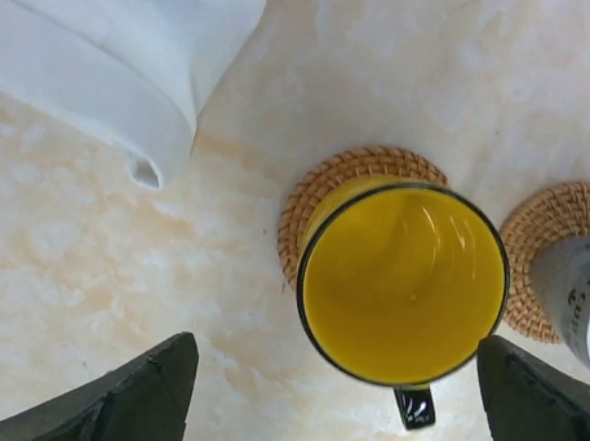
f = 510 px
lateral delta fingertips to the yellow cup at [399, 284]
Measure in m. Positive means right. 0.036
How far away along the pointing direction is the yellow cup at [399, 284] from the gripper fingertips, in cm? 10.7
